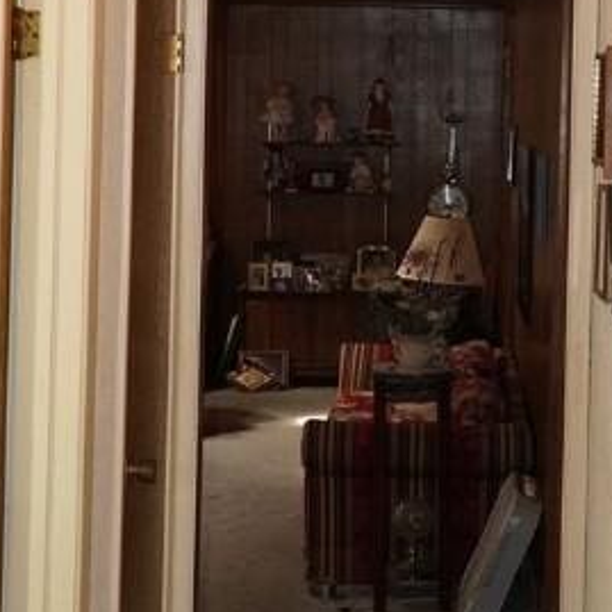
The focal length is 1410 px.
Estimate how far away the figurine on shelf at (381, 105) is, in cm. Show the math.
Edges: (379, 77), (379, 141)
Physical span ≈ 39.1 cm
Apparent span = 141 − 77 = 64 px
Depth = focal length × physical span / apparent span = 1410 × 39.1 / 64 = 861.4 cm
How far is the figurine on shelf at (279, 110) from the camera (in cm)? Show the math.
Edges: (278, 84), (278, 144)
Physical span ≈ 36.3 cm
Apparent span = 144 − 84 = 60 px
Depth = focal length × physical span / apparent span = 1410 × 36.3 / 60 = 853.0 cm
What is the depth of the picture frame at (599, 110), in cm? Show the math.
Edges: (601, 53), (597, 168)
Physical span ≈ 28.4 cm
Apparent span = √((601 − 597)² + (168 − 53)²) = 115 px
Depth = focal length × physical span / apparent span = 1410 × 28.4 / 115 = 348.2 cm
